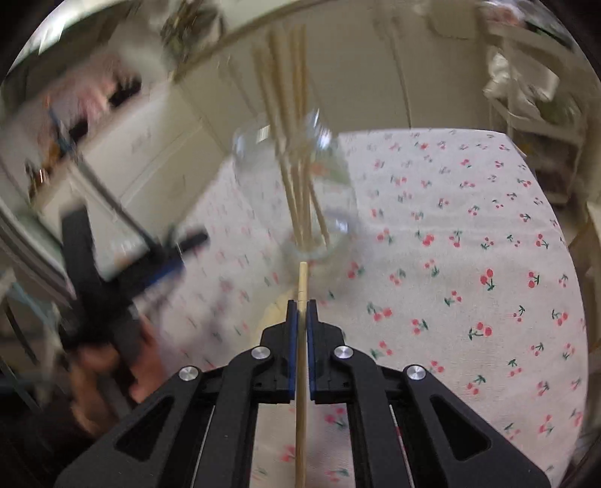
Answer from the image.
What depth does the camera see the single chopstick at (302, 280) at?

14.1 cm

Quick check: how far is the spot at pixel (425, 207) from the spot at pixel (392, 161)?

8.7 cm

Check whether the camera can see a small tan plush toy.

no

